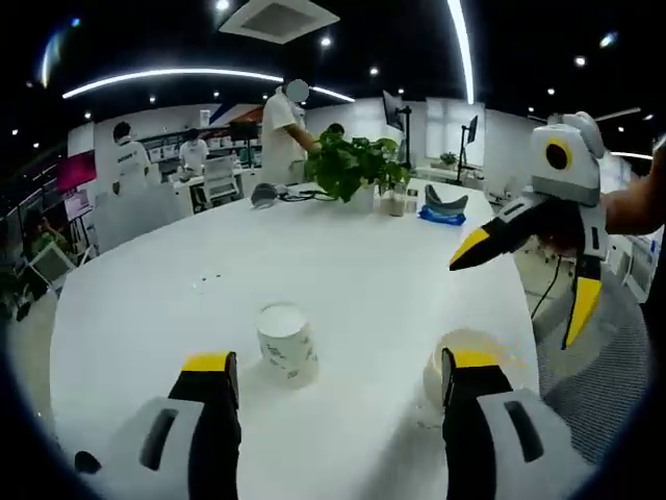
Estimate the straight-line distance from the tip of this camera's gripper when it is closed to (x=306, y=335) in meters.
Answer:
0.090

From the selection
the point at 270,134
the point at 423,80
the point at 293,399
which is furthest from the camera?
the point at 423,80

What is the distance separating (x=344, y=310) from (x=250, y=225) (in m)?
0.511

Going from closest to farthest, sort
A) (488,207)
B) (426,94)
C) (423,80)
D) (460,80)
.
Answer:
(488,207), (460,80), (423,80), (426,94)

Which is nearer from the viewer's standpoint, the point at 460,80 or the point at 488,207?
the point at 488,207

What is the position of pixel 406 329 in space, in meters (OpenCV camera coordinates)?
(0.101, 0.118, 0.299)

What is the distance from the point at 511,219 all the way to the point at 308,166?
0.694 metres

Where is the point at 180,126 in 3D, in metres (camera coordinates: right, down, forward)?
(-3.514, -2.739, 3.389)

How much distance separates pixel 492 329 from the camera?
0.275m

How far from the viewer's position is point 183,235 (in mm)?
630

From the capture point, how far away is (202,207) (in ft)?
8.311

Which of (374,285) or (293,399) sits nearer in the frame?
(293,399)

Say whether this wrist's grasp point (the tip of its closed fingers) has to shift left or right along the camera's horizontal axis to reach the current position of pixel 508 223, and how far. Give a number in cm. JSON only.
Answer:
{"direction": "right", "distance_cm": 15.9}

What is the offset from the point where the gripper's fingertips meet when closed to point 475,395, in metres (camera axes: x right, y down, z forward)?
(0.053, 0.003, -0.069)

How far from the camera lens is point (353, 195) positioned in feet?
2.563

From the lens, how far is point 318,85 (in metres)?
4.369

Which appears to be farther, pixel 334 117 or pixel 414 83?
pixel 334 117

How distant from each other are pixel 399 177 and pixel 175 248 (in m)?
0.778

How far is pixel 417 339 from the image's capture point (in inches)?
11.03

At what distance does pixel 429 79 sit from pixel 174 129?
5.734 m

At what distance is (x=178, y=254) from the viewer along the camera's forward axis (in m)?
0.505

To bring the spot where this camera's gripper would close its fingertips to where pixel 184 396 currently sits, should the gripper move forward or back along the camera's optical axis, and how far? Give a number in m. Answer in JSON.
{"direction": "back", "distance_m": 0.074}

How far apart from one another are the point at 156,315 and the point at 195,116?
5.538m

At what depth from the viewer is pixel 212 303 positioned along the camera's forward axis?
1.114 ft

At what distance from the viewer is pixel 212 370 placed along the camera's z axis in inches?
2.96

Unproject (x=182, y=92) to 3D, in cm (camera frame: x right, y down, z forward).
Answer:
(-327.9, -331.5, 283.8)

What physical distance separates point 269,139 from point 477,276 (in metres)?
1.411
